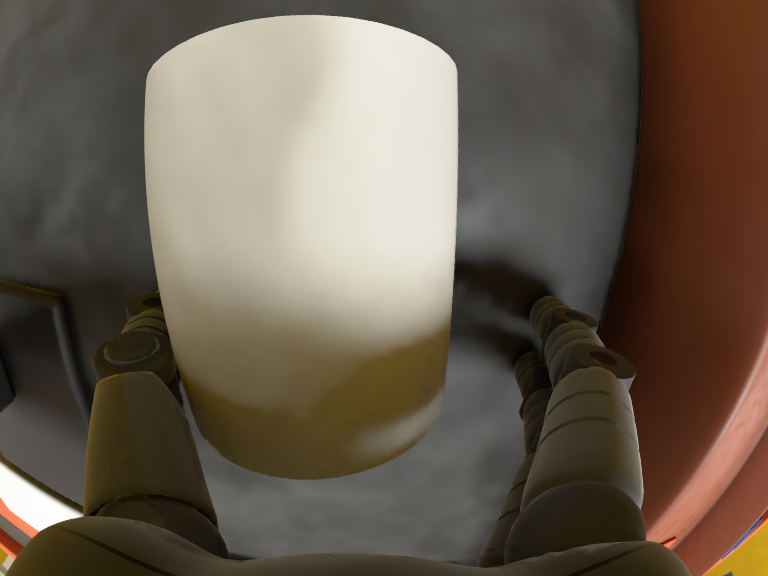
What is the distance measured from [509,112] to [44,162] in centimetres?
25.8

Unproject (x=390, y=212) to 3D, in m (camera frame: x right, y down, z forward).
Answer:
(0.001, -0.014, 0.063)

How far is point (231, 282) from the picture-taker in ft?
0.19

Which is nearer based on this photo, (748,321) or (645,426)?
(748,321)

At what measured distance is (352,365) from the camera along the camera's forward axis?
0.222ft

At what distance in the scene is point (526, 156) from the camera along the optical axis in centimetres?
13.8

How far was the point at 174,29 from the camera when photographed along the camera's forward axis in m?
0.11

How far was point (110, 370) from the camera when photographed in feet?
0.23

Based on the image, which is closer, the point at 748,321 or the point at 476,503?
the point at 748,321

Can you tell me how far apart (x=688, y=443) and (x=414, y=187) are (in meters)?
0.14

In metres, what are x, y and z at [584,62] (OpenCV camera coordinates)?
(0.099, -0.112, 0.122)

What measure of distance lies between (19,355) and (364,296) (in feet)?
0.91

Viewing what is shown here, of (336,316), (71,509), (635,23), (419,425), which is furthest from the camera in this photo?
(71,509)

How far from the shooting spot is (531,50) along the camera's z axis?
12.1cm

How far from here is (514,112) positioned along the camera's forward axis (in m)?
0.13

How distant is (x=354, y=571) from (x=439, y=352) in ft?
0.21

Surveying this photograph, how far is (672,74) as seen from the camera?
0.10 meters

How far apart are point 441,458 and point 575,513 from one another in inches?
6.68

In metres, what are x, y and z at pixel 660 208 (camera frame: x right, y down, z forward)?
(0.130, -0.037, 0.120)

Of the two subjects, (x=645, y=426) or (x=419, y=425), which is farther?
(x=645, y=426)

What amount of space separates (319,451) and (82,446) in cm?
24.8

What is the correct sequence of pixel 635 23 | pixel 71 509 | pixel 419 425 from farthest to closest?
pixel 71 509
pixel 635 23
pixel 419 425

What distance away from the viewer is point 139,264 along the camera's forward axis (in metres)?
0.14
